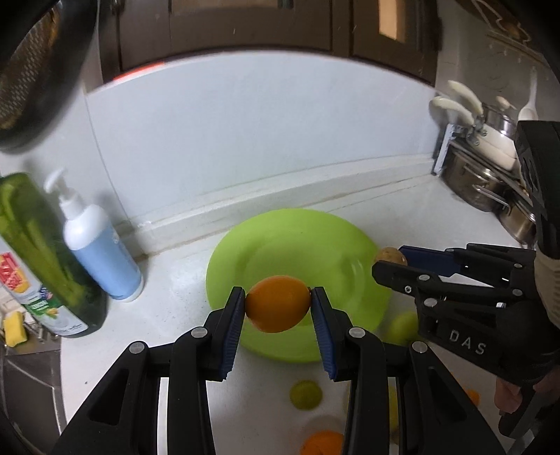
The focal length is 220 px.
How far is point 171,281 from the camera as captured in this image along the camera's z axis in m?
0.253

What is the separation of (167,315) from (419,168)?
0.610 metres

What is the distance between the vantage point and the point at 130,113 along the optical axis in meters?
0.168

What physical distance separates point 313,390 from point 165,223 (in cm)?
26.9

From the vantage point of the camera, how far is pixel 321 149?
318 mm

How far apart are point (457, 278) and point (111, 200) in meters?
0.510

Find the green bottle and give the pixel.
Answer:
(42, 251)

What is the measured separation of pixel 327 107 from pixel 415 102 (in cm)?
24.2

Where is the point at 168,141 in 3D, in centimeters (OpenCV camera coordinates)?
(-12.9, -11.5, 21.5)

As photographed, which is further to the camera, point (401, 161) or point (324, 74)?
point (401, 161)

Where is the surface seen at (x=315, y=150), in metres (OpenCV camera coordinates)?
(0.060, -0.137, 0.314)

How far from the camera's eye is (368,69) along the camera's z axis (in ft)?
0.788

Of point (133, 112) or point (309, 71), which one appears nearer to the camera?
point (133, 112)

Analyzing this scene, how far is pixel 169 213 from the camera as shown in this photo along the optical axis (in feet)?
0.901

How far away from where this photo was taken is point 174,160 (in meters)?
0.234

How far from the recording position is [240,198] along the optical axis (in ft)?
1.002

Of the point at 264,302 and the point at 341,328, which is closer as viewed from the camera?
the point at 341,328

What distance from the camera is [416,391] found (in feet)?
0.146

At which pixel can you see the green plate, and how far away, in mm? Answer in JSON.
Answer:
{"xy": [268, 242], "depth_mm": 291}
